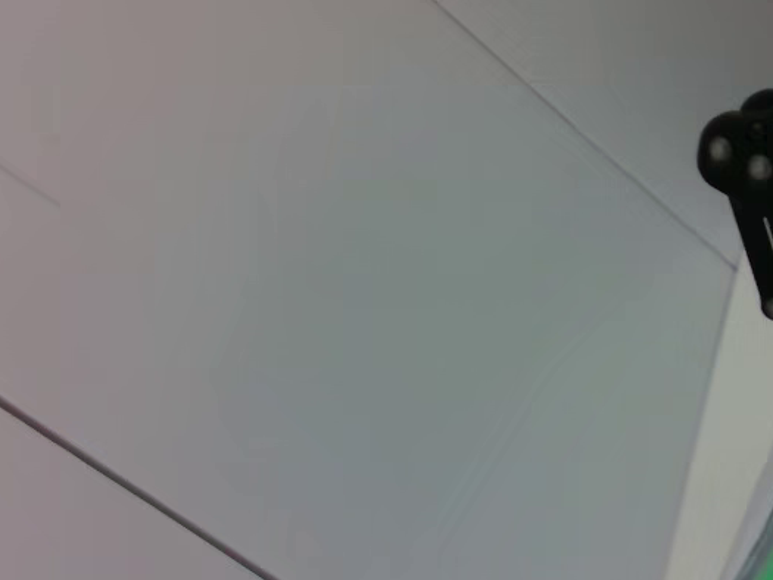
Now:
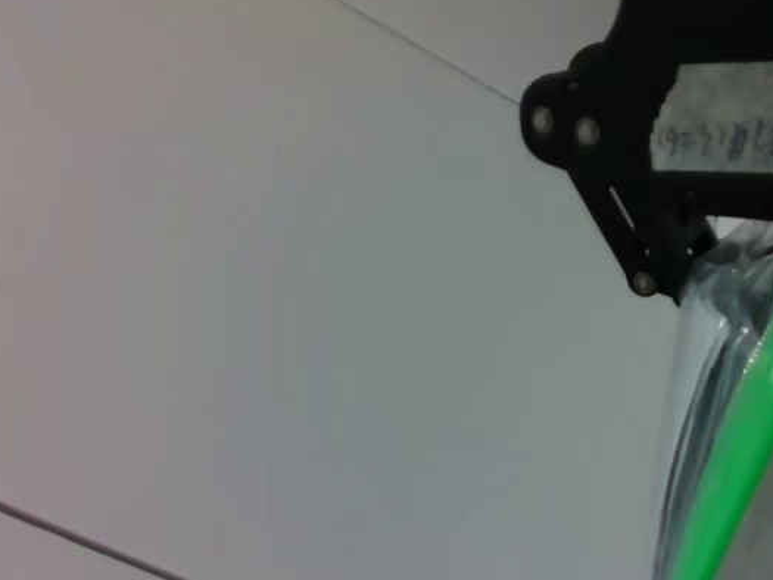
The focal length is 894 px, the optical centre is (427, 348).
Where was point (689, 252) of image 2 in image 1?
out of view
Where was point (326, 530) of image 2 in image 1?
[332, 502]
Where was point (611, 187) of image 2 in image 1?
[765, 219]
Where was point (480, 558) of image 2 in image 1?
[470, 557]
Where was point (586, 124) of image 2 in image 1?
[760, 161]
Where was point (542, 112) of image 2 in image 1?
[721, 142]
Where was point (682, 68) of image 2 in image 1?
out of view
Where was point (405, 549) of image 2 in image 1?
[402, 535]
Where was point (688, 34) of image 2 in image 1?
out of view
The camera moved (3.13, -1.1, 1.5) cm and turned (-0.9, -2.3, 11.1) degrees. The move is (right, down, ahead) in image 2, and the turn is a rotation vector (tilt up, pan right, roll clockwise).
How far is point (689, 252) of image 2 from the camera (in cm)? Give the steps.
Match in image 1: out of view, so can't triangulate
Depth ≈ 14.2 cm
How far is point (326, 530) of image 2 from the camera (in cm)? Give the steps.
Match in image 1: (332, 502)
Lens distortion: small
Corrected for the turn = (332, 502) rotated by (0.9, 2.3, -11.1) degrees = (398, 499)
Shift in x = 398 - 326 = 72 px
Pixels from centre = 398 - 427 = -29 px
Depth = (focal length * move right - pixels from centre * move ahead) / shift = (894 * 3.13 - (-29) * 1.5) / 72 = (2798.22 - (-43.5)) / 72 = 2841.72 / 72 = 39.5 cm
